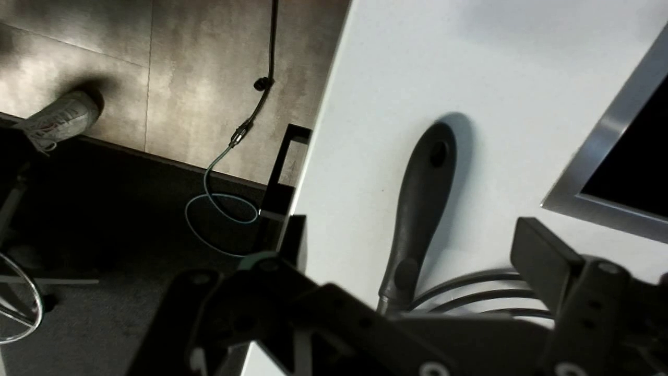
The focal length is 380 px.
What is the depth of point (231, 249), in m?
1.38
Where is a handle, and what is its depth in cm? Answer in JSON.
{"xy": [430, 170], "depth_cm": 21.8}
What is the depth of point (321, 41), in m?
1.01
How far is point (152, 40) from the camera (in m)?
1.02
